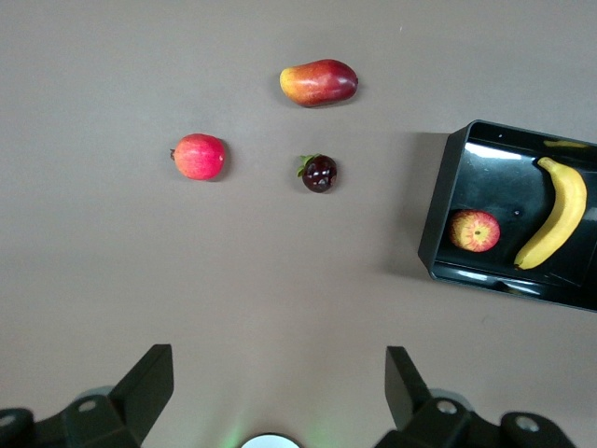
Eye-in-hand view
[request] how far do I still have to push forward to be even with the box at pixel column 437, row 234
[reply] I'd say 15.3 in.
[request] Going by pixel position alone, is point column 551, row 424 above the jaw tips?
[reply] No.
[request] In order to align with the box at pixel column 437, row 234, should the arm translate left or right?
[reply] Looks like right.
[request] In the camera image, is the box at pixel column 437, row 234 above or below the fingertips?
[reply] The box at pixel column 437, row 234 appears above the fingertips in the camera image.
